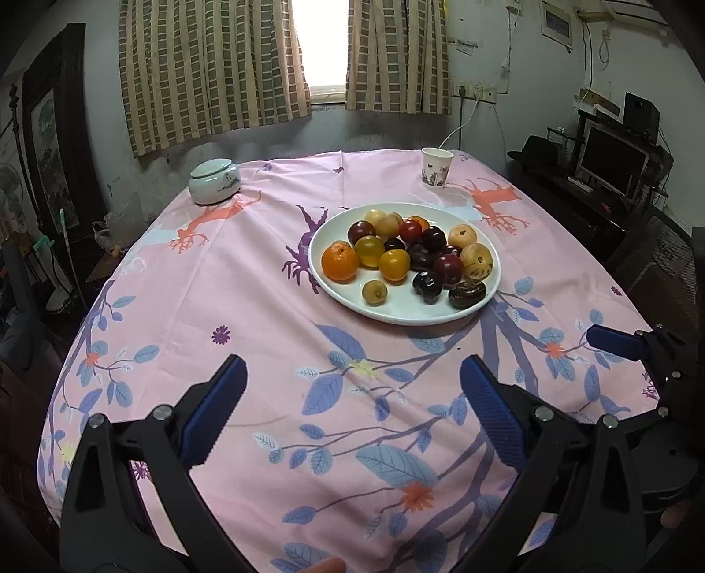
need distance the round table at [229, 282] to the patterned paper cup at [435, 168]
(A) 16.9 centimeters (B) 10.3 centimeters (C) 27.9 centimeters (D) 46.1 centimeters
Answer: (D)
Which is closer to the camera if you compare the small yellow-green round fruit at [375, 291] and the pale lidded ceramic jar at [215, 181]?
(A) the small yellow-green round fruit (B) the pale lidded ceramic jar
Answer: (A)
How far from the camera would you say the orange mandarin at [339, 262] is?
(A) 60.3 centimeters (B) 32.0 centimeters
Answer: (B)
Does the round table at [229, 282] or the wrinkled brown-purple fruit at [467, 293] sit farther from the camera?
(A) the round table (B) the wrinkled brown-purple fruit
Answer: (A)
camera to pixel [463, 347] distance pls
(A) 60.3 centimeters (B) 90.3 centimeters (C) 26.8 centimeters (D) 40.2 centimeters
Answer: (C)
